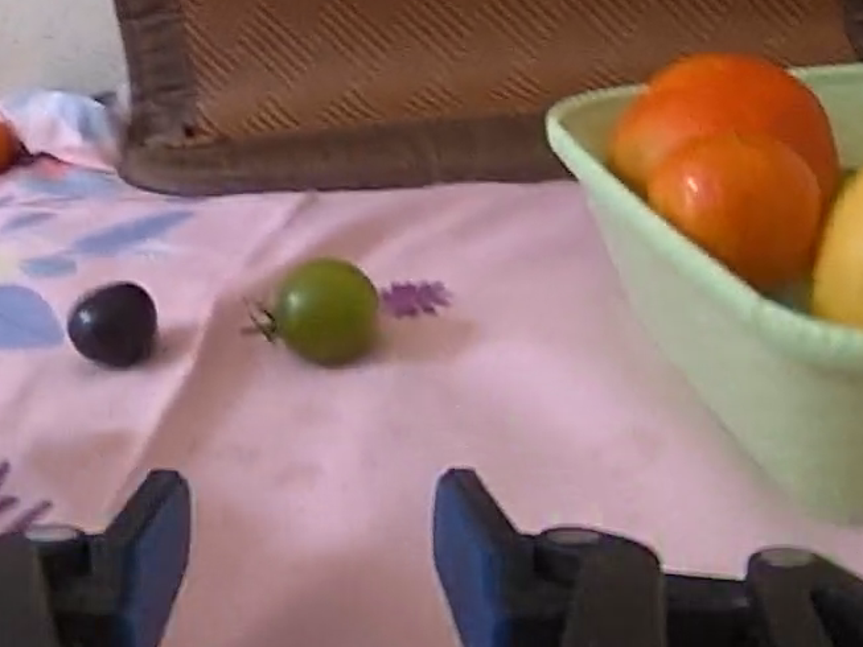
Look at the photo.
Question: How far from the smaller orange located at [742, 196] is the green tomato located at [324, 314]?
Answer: Looks like 4.5 in.

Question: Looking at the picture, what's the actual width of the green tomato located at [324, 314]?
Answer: Just about 1.2 in.

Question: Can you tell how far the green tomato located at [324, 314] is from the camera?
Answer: It's about 10.3 in away.

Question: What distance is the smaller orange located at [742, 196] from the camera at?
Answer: It's 7.6 in away.

